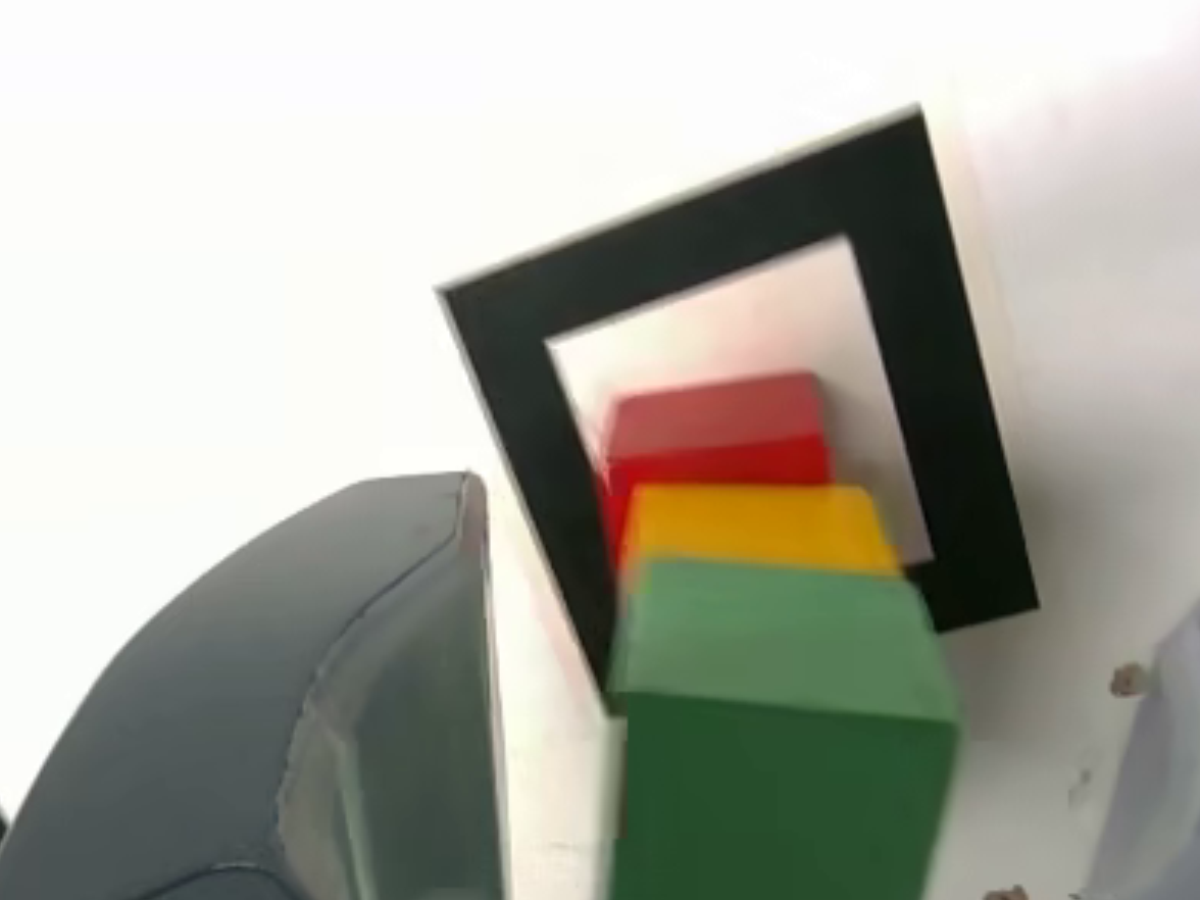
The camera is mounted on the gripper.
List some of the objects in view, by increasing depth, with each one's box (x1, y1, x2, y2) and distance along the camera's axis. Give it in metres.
- yellow cube: [621, 484, 900, 579], 0.193 m
- red cube: [603, 370, 830, 563], 0.212 m
- black square frame: [441, 110, 1038, 686], 0.223 m

